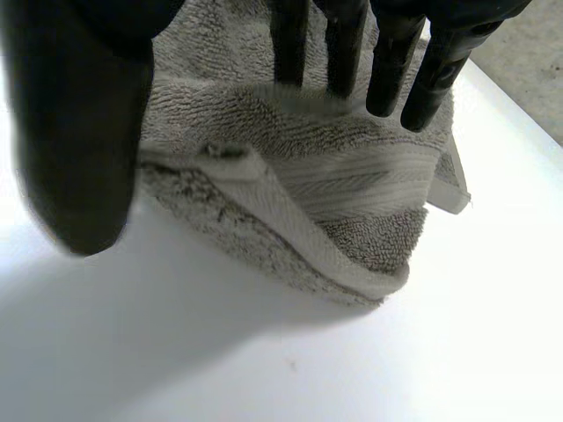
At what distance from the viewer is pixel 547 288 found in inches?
13.22

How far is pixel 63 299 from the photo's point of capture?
0.610 ft

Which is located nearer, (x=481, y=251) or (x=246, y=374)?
(x=246, y=374)

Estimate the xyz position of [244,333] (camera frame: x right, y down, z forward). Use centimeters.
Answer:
(-2.0, 7.6, 21.1)

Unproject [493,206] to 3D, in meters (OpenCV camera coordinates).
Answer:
(0.243, -0.002, 0.390)

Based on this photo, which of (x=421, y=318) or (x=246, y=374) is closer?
(x=246, y=374)

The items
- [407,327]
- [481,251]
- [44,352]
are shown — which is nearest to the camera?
[44,352]

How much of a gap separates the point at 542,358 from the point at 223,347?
26.6cm

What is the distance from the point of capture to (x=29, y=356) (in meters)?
0.17

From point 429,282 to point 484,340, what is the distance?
60 millimetres

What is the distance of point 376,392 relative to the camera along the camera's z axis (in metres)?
0.22

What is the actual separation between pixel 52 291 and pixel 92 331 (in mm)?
31

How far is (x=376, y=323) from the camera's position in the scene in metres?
0.24

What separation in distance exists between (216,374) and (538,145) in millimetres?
615

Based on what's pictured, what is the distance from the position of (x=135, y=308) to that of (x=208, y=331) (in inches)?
1.74

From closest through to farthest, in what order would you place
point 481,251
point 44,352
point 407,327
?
point 44,352 → point 407,327 → point 481,251

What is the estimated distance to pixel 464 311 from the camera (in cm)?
28.0

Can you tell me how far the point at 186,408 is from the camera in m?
0.18

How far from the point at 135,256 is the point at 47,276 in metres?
0.05

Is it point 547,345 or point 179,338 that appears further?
point 547,345

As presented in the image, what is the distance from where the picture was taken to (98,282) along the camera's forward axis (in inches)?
7.70

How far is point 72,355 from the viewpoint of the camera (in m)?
0.18

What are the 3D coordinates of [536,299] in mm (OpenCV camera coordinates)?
(241, 85, 321)
